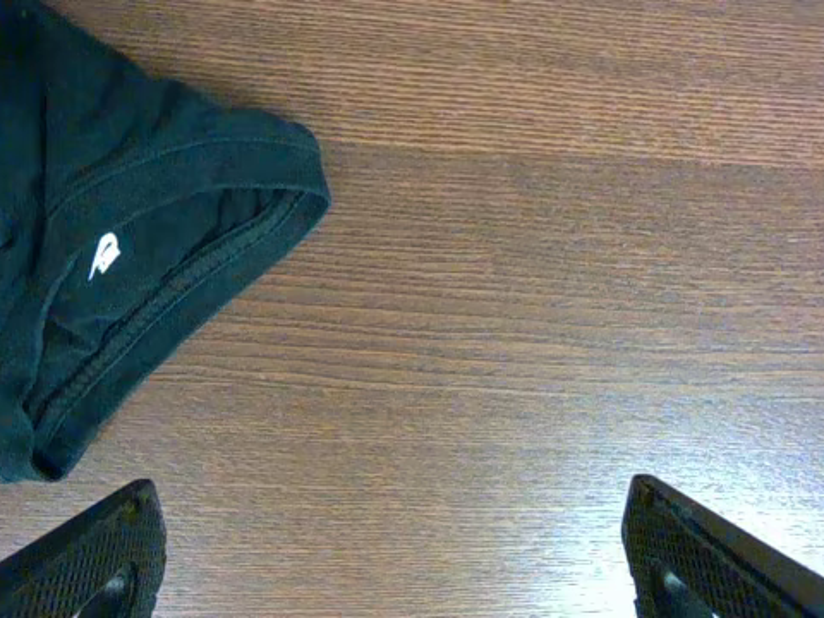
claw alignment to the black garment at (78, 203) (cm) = left by 11.4 and up by 1.9
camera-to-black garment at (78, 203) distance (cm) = 19.9
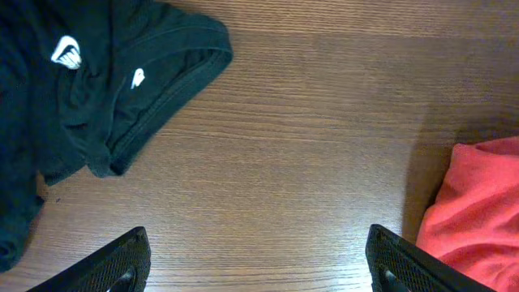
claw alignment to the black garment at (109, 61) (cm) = left by 13.1 and up by 3.9
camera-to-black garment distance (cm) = 22.8
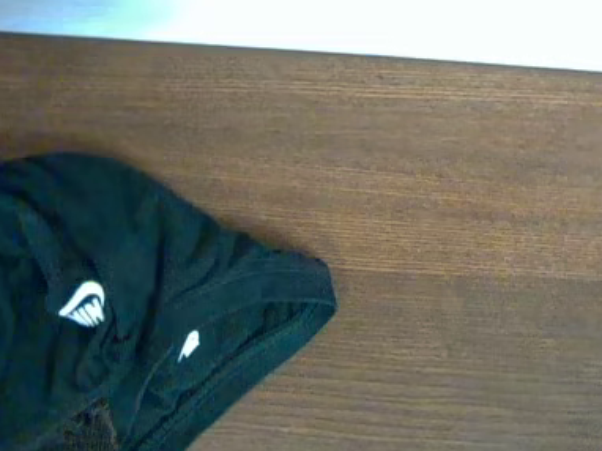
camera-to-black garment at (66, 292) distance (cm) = 28.4
